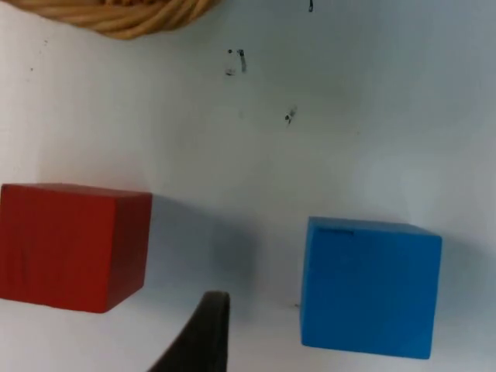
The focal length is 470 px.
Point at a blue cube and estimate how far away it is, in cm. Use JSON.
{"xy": [371, 289], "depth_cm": 18.3}
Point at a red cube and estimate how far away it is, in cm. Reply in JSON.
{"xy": [74, 244], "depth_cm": 19.3}
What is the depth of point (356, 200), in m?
0.231
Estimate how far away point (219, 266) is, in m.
0.239
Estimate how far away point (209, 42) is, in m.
0.235
